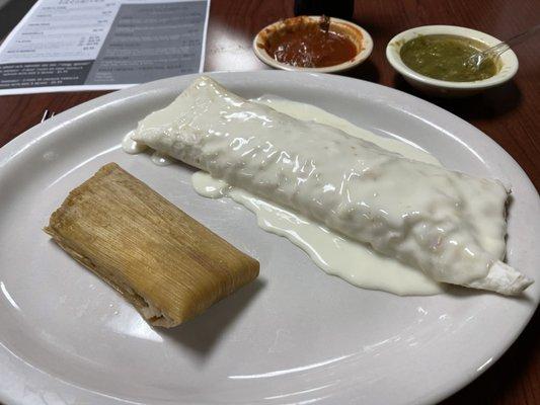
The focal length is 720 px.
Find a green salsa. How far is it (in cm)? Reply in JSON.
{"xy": [446, 58], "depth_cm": 58.5}
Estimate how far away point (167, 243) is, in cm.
43.5
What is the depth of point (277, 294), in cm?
43.9
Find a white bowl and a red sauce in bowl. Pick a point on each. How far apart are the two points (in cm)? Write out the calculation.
White bowl: pixel (445, 85), depth ≈ 53.8 cm
Red sauce in bowl: pixel (310, 45), depth ≈ 60.9 cm
Offset across the image ≈ 10.6 cm
Depth offset = 60.9 − 53.8 = 7.1 cm
Total distance = √(offset across the image² + depth offset²) = √(10.6² + 7.1²) = 12.8 cm
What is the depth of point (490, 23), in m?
0.677
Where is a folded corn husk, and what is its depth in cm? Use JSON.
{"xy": [148, 248], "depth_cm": 43.1}
